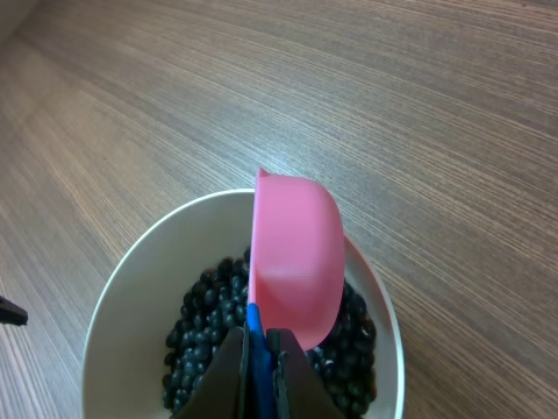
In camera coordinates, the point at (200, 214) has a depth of 22.0 cm.
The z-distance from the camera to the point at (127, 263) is 21.8 cm.
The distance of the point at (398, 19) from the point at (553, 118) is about 15.5 cm.
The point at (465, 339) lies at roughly 22.8 cm from the camera.
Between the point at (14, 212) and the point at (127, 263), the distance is 34.0 cm.
